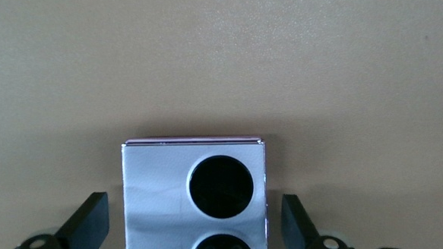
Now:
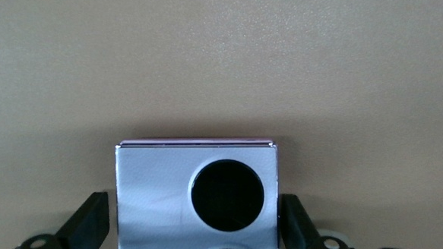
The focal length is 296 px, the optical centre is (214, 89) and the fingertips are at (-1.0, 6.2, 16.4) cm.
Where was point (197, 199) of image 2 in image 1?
[194, 191]
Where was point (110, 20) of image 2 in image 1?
[114, 31]
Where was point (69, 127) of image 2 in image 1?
[79, 128]
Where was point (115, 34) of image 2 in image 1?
[119, 44]
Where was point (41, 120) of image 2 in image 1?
[53, 122]
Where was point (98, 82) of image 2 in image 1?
[104, 87]
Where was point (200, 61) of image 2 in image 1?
[196, 68]
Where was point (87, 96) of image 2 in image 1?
[95, 99]
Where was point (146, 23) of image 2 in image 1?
[146, 34]
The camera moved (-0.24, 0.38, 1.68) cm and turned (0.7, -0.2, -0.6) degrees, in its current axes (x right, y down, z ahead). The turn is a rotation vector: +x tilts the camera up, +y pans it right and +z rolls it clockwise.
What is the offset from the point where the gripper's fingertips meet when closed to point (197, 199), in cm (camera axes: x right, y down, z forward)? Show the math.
In image 1: (194, 191)
Lens distortion: small
Without the rotation = (194, 191) rotated by (-0.7, 0.2, 0.6) degrees = (194, 195)
Shift in y = 195 − 199 = -4 px, too small to triangulate
Depth ≈ 13.0 cm
Right of the camera = (x − centre x) × depth / focal length = (197 − 214) × 13.0 / 296 = -0.7 cm
Down from the camera = (y − centre y) × depth / focal length = (199 − 89) × 13.0 / 296 = 4.8 cm
Offset = (right, down, depth) − fingertips = (-0.7, 4.8, 13.0) − (-1.0, 6.2, 16.4) = (0.3, -1.4, -3.4) cm
Between the fingers? maybe
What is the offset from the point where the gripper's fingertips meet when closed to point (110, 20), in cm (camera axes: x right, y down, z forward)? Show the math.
In image 1: (114, 31)
Lens distortion: small
Without the rotation = (114, 31) rotated by (-0.7, 0.2, 0.6) degrees = (116, 34)
Shift in y = 34 − 20 = 14 px
Pixels from centre = 34 − 89 = -55 px
Depth = (focal length × move down − pixels from centre × move ahead) / shift = (296 × 0.38 − (-55) × 1.68) / 14 = (112.48 − (-92.4)) / 14 = 204.88 / 14 = 14.6 cm
Right of the camera = (x − centre x) × depth / focal length = (110 − 214) × 14.6 / 296 = -5.1 cm
Down from the camera = (y − centre y) × depth / focal length = (20 − 89) × 14.6 / 296 = -3.4 cm
Offset = (right, down, depth) − fingertips = (-5.1, -3.4, 14.6) − (-1.0, 6.2, 16.4) = (-4.1, -9.6, -1.8) cm
Between the fingers? no
